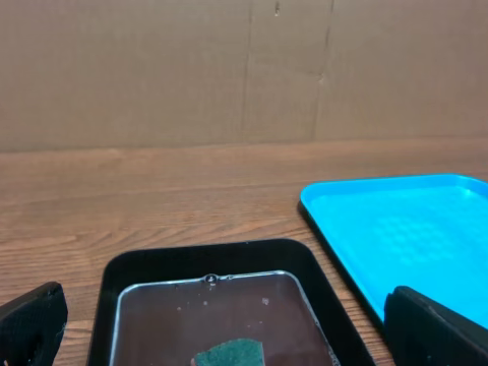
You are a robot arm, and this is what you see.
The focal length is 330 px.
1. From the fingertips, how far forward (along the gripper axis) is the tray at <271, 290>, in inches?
6.7 inches.
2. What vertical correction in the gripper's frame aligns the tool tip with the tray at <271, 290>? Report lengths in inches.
Down by 6.3 inches.
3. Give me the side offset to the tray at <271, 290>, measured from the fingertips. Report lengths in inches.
Right by 1.7 inches.
